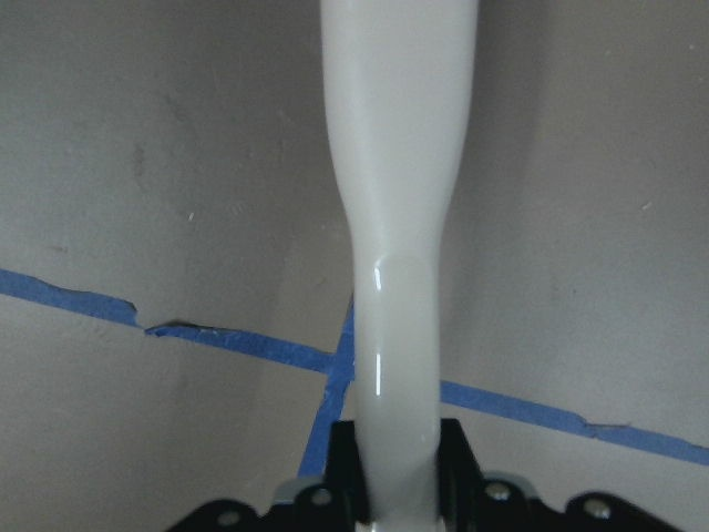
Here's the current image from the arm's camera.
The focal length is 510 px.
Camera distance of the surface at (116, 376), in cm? 20.6 cm
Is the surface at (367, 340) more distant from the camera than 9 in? no
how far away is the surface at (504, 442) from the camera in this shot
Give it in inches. 8.7 in
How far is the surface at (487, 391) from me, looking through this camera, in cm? 21.4 cm
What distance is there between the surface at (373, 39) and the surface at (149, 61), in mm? 93 mm
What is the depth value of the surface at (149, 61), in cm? 17.3 cm
